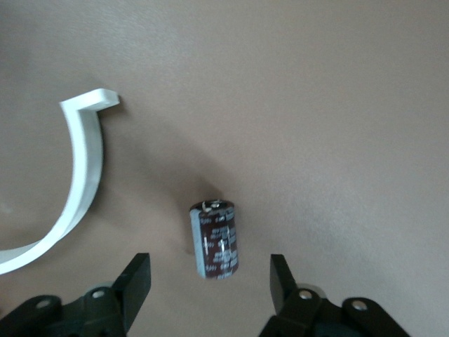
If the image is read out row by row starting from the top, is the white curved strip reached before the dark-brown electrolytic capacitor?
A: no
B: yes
B: yes
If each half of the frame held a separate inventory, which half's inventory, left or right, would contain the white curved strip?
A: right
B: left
B: left
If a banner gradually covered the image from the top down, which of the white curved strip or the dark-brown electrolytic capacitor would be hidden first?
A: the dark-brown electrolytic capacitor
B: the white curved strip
B: the white curved strip
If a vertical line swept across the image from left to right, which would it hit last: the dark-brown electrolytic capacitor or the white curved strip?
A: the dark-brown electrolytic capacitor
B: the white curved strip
A: the dark-brown electrolytic capacitor
